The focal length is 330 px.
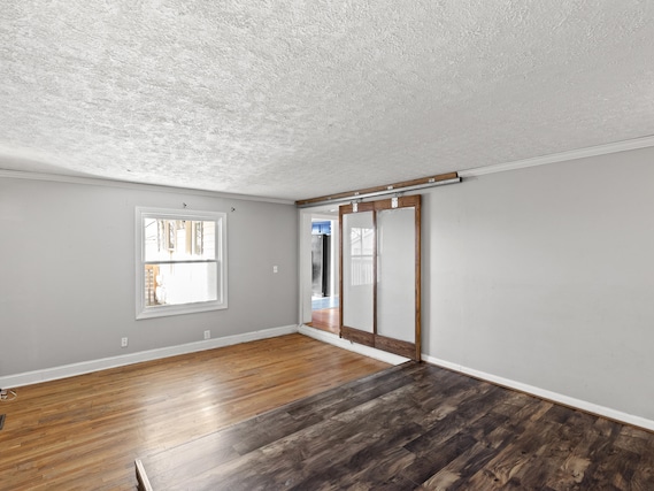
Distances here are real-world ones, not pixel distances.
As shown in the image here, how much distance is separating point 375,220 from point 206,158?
253cm

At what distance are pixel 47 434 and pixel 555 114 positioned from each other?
4.54 metres

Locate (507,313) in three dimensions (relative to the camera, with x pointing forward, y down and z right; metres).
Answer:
(3.53, 0.70, 1.86)

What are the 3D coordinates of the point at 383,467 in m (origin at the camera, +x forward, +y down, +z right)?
(2.20, 1.46, 0.37)

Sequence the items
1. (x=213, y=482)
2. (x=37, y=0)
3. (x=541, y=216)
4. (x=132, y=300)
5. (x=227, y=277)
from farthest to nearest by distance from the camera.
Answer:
1. (x=227, y=277)
2. (x=132, y=300)
3. (x=541, y=216)
4. (x=213, y=482)
5. (x=37, y=0)

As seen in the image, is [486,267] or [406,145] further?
[486,267]

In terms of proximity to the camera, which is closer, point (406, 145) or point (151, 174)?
point (406, 145)

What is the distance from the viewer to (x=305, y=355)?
15.6 feet

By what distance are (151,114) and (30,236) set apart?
9.32 ft

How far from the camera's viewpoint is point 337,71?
1.61 metres

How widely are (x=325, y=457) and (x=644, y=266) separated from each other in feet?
9.53

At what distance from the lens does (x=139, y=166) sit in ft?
11.0

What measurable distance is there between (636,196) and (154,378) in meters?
5.06

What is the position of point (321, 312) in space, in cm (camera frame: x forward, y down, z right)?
(733, 147, -14)

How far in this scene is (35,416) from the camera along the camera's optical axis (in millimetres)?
2924

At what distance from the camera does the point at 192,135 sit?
245 cm

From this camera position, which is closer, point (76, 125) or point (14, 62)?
point (14, 62)

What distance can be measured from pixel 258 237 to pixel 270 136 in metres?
3.24

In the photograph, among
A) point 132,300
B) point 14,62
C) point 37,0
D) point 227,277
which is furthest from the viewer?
point 227,277

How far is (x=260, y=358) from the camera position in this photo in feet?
15.0

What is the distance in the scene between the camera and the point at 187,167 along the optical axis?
11.2 feet

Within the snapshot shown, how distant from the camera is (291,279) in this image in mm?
6023

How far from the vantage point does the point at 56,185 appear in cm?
378
